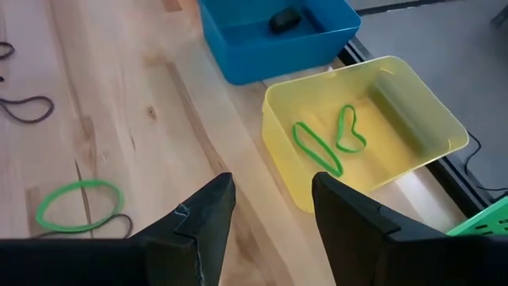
To move the green basket at [487, 223] to the centre of the picture, should it be slid left or right?
1: right
2: left
2
Which side of the frame should the arm head for if it wants to avoid the yellow basket at [413, 132]: right or left?
1: left
2: right
1
